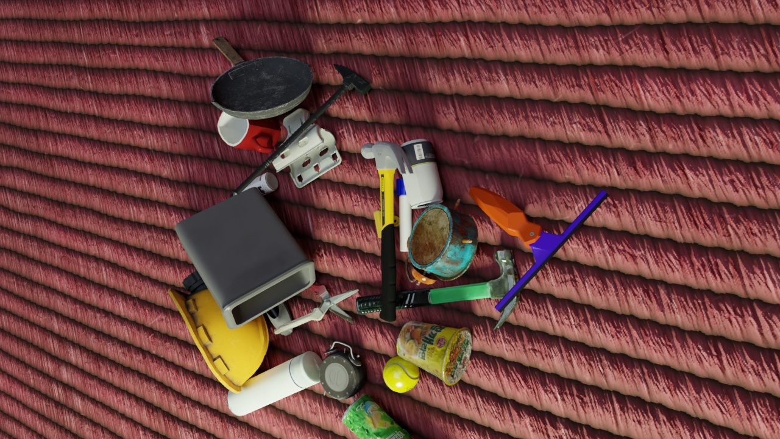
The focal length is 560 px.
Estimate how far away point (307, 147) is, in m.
1.06
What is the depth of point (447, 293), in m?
0.99
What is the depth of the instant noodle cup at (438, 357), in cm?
97.2
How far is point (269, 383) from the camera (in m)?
1.12
